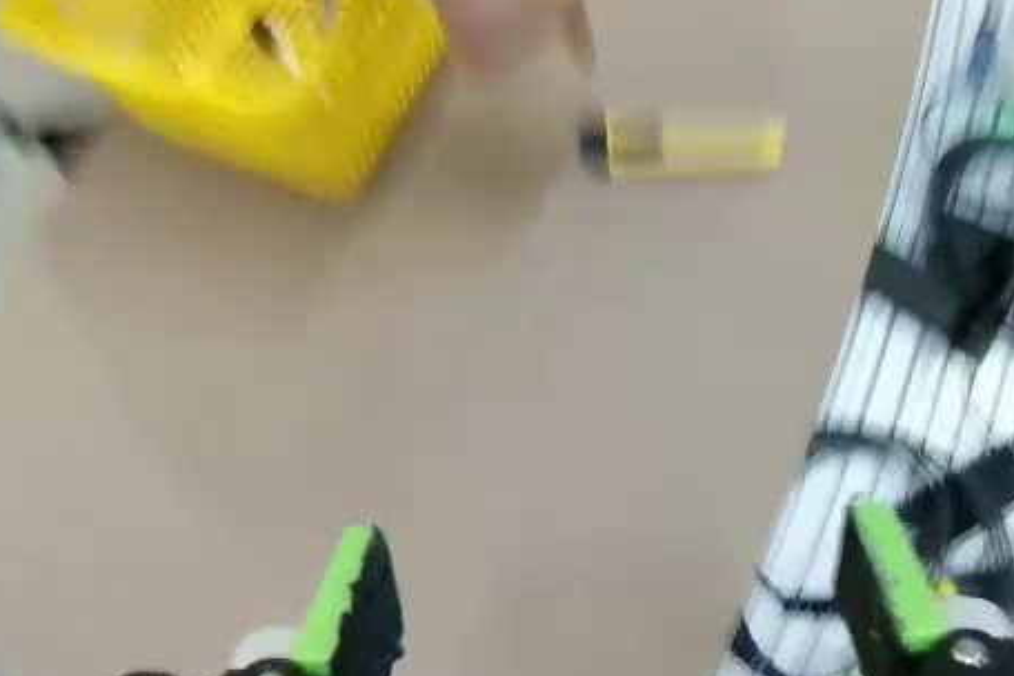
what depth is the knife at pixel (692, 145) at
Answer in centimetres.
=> Roughly 56.1 cm from the viewpoint.
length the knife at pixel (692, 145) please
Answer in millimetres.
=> I'd put the knife at pixel (692, 145) at 147 mm.
